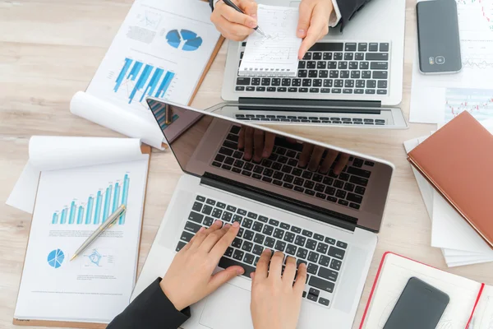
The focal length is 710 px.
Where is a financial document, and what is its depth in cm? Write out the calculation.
Position in the image: (68, 232)
Edges: (55, 319), (112, 163)
Size in the image = sqrt((112 - 55)^2 + (319 - 163)^2) = 166 px
Actual size: about 28.4 cm
Distance from the camera = focal length * actual size / size in the image = 710 * 28.4 / 166 = 121.5 cm
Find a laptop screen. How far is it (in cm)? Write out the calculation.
Position in the image: (276, 164)
Edges: (149, 107), (384, 202)
Size in the image = sqrt((384 - 149)^2 + (202 - 107)^2) = 253 px
Actual size: about 38.7 cm
Distance from the camera = focal length * actual size / size in the image = 710 * 38.7 / 253 = 108.6 cm
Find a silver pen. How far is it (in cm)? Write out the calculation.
Position in the image: (99, 230)
Edges: (70, 260), (124, 206)
Size in the image = sqrt((124 - 70)^2 + (260 - 206)^2) = 76 px
Actual size: about 13.1 cm
Distance from the camera = focal length * actual size / size in the image = 710 * 13.1 / 76 = 122.4 cm
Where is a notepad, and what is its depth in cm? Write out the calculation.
Position in the image: (273, 44)
Edges: (262, 75), (285, 6)
Size in the image = sqrt((285 - 262)^2 + (75 - 6)^2) = 73 px
Actual size: about 11.6 cm
Distance from the camera = focal length * actual size / size in the image = 710 * 11.6 / 73 = 112.8 cm
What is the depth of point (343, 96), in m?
1.17
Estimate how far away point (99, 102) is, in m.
1.25
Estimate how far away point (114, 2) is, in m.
1.34
